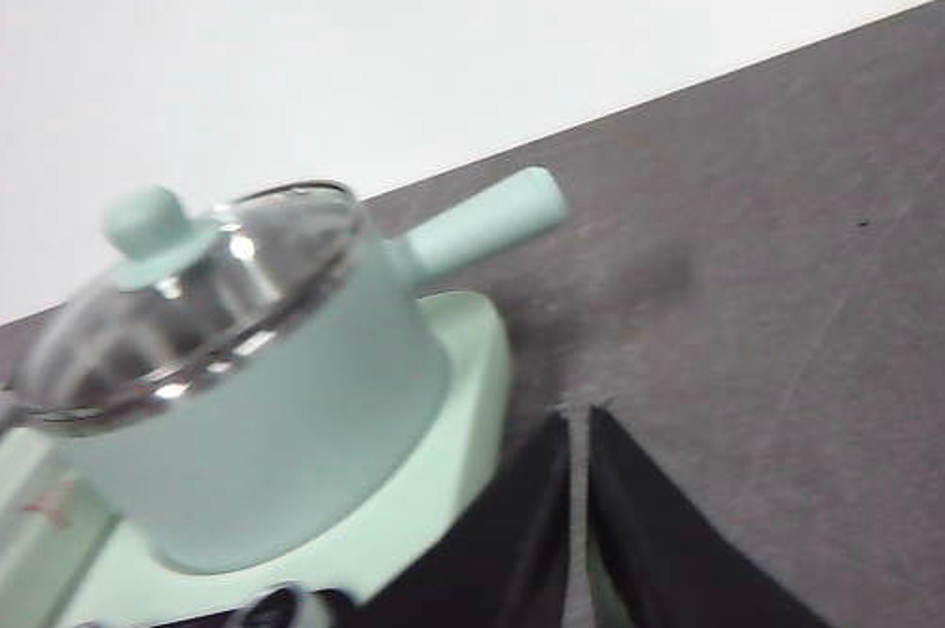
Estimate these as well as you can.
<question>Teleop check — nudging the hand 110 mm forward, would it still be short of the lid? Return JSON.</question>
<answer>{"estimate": true}</answer>
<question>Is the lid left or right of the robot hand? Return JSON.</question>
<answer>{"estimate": "left"}</answer>
